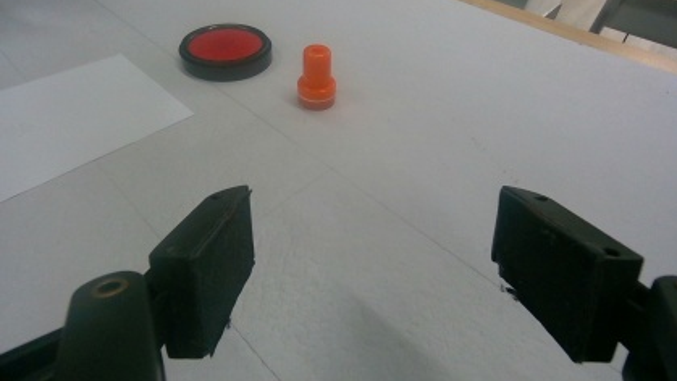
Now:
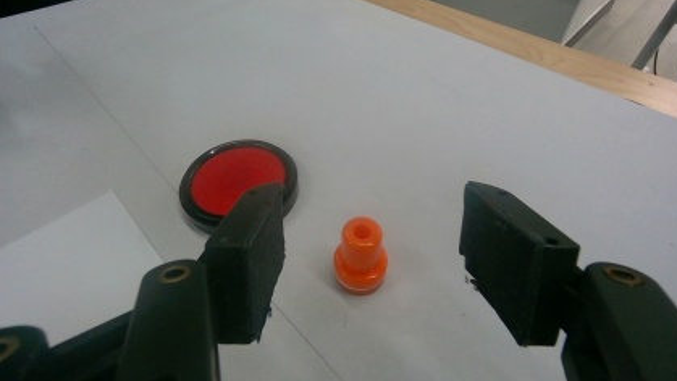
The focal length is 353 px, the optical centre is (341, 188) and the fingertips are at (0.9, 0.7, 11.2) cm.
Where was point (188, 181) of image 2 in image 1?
[187, 41]
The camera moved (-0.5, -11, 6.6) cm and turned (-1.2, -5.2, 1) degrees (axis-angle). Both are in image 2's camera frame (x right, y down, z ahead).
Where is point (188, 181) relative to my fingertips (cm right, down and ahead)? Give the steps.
In image 1: (187, 41)
Lens distortion: small
With the camera's turn undone = (187, 41) rotated by (1.2, 5.2, -1) degrees = (220, 40)
Disparity in y = 40 - 181 = -141 px
Pixels from centre = 40 - 188 = -148 px
Depth = (focal length * move down - pixels from centre * move ahead) / disparity = (353 * (-11) - (-148) * 6.6) / (-141) = (-3883 - (-976.8)) / (-141) = -2906.2 / (-141) = 20.6 cm
Right of the camera = (x - centre x) * depth / focal length = (188 - 341) * 20.6 / 353 = -8.9 cm
Down from the camera = (y - centre y) * depth / focal length = (181 - 188) * 20.6 / 353 = -0.4 cm
Offset = (right, down, depth) - fingertips = (-8.9, -0.4, 20.6) - (0.9, 0.7, 11.2) = (-9.8, -1.1, 9.4) cm
Would closing now pinch that exact spot? no
